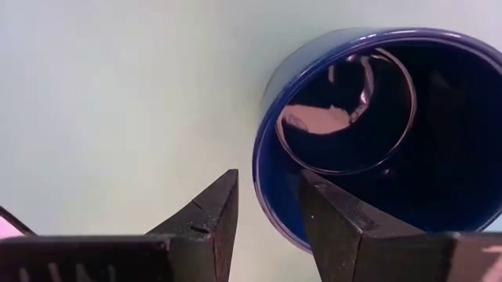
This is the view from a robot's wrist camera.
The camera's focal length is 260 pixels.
Compared with the jaws, the dark blue mug is off to the right.
Moving straight along its axis, the tool tip reaches the level of the dark blue mug after 5.4cm.
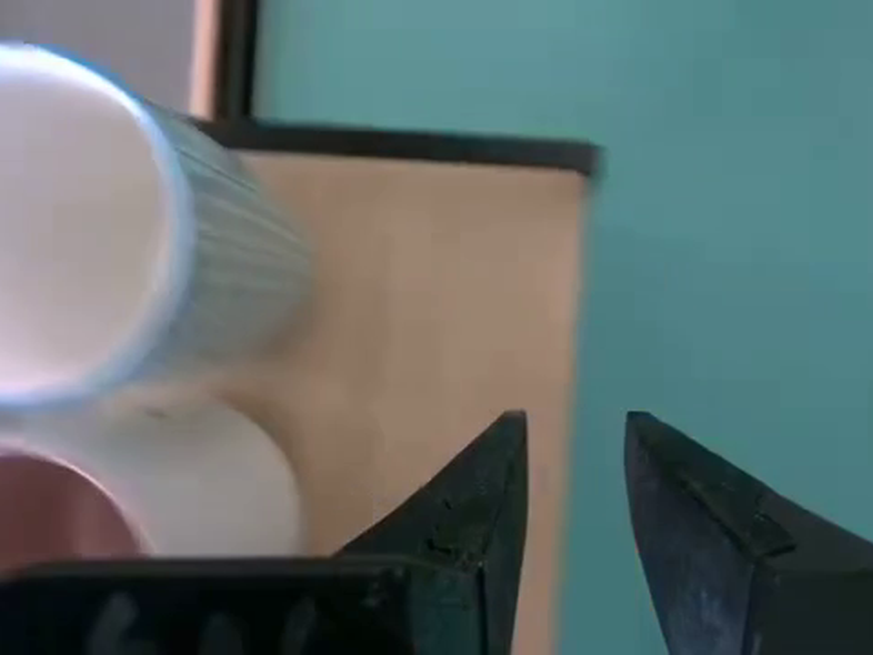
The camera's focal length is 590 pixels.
Compared with the jaws, the white mug @ (124,261) is off to the left.
Moving straight along its axis, the tool tip reaches the level of the white mug @ (124,261) after 3.3cm.
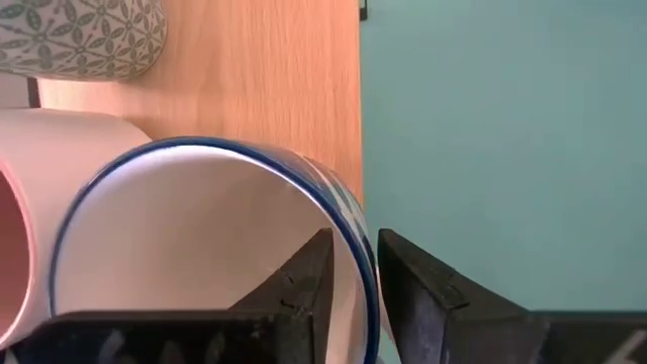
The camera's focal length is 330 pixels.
Compared with the jaws, the mug @ (59,145) is off to the left.
Moving straight along its axis, the tool tip reaches the level of the mug @ (59,145) after 3.0cm.
